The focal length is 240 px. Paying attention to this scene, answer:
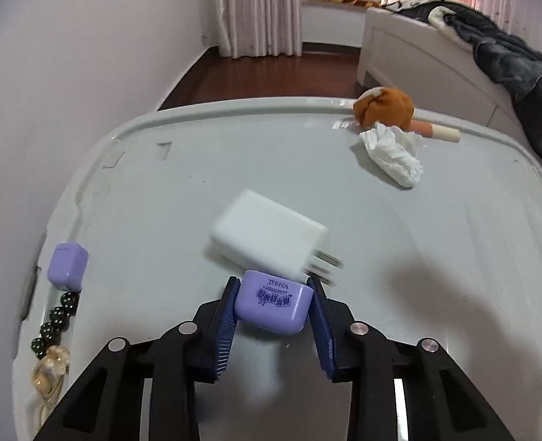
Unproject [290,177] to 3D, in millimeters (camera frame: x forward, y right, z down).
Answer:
(167, 13, -30)

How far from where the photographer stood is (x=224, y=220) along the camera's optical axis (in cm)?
11.9

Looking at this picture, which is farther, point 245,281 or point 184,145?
point 184,145

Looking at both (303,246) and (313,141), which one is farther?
(313,141)

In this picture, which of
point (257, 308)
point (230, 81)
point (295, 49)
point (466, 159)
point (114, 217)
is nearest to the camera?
point (257, 308)

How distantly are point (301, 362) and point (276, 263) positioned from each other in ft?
0.163

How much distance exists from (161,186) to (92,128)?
475 mm

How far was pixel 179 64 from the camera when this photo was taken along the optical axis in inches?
36.06

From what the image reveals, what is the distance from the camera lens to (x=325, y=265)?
0.421 ft

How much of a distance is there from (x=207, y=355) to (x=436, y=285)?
13.1 cm

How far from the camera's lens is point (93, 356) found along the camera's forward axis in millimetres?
93

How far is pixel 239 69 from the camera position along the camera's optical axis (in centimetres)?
125.3

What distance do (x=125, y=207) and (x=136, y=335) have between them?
9.5cm

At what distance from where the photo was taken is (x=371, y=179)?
166 mm

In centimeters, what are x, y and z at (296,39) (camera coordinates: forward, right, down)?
(126.3, 16.0, -121.0)

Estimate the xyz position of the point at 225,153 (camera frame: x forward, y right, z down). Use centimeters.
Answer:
(18.4, -3.6, -5.3)

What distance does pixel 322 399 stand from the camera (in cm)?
8.7

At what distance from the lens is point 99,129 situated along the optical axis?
45.6 centimetres

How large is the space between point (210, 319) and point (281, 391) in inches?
1.98

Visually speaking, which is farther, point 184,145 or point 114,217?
point 184,145

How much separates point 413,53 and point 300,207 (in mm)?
848

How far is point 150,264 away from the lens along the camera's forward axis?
0.130 m

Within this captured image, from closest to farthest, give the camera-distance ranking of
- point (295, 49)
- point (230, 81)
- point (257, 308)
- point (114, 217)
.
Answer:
point (257, 308)
point (114, 217)
point (230, 81)
point (295, 49)
